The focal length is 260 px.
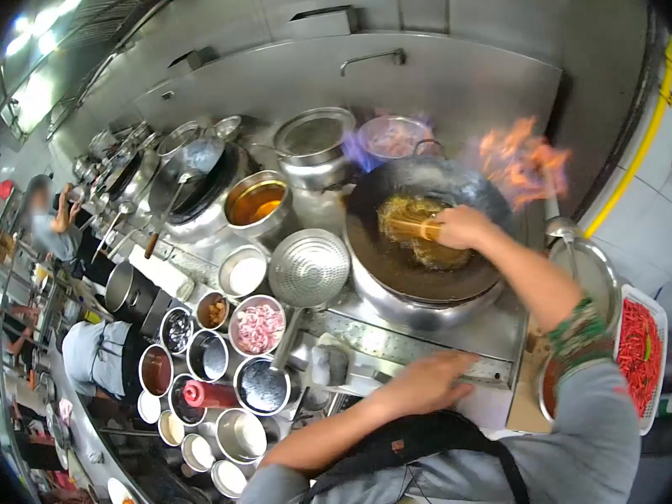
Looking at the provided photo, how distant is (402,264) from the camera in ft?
2.174

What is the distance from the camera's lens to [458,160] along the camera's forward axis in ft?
2.321

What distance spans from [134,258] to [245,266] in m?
0.668

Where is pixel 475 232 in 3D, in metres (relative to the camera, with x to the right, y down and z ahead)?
(0.220, -0.032, 0.366)

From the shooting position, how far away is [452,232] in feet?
1.338

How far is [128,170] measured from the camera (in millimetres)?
1327

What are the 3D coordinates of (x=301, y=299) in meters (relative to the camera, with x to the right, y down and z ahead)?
(-0.100, 0.137, 0.745)

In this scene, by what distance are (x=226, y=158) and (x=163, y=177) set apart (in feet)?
1.273

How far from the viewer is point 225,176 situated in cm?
100.0

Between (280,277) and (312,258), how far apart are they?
0.367 feet

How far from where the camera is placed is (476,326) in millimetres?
637

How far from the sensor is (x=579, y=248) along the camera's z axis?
449mm

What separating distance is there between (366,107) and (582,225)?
2.863ft

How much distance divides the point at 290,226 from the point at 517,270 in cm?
69.6

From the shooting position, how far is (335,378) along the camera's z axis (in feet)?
1.903

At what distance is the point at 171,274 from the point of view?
32.67 inches

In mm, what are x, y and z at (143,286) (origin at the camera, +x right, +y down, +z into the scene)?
(-1144, 198, 1207)
